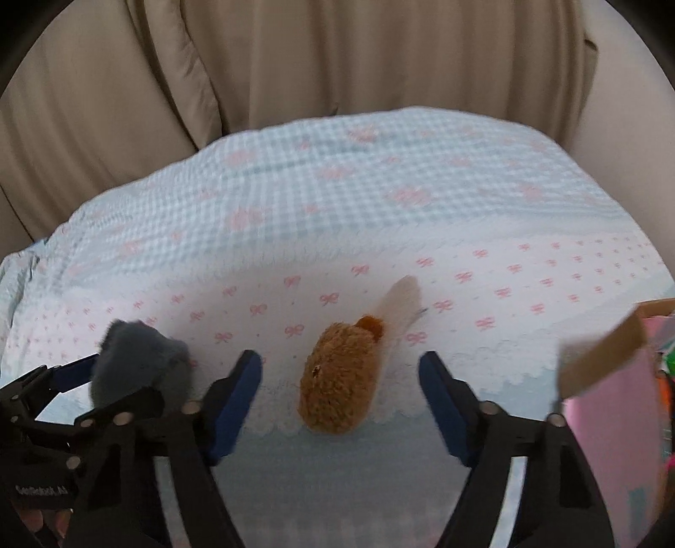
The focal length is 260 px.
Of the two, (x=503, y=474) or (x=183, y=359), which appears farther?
(x=183, y=359)

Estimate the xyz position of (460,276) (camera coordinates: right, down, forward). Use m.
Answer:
(0.106, -0.008, 0.205)

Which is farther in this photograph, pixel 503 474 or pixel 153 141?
pixel 153 141

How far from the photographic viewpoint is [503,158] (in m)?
0.329

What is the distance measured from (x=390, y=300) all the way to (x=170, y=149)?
2.023 feet

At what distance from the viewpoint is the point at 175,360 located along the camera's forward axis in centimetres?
15.7

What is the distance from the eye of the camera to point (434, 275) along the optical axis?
0.207 meters

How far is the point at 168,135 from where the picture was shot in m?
0.435

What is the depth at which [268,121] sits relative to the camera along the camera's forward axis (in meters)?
0.481

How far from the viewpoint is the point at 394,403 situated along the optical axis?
0.492 ft

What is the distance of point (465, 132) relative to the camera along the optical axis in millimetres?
364

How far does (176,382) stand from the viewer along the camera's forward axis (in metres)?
0.154

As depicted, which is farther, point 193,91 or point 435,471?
point 193,91

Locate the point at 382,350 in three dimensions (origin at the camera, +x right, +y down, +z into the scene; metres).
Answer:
(0.027, 0.039, 0.151)

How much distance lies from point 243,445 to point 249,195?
27.7 centimetres

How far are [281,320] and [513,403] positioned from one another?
0.608 feet

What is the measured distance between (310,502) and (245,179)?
0.364m
